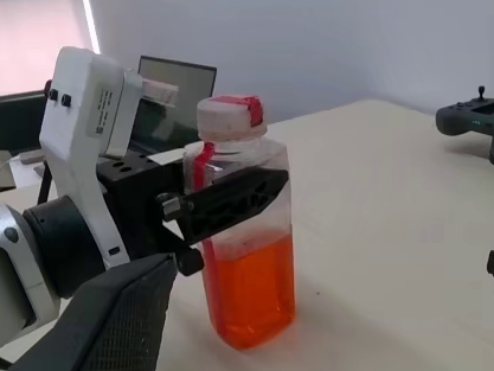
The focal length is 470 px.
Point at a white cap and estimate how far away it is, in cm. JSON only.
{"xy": [228, 117], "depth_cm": 26.3}
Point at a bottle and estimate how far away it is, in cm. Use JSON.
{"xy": [249, 282], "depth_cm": 30.1}
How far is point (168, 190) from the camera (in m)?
0.250
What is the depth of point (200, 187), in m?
0.255
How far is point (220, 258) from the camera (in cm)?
28.4
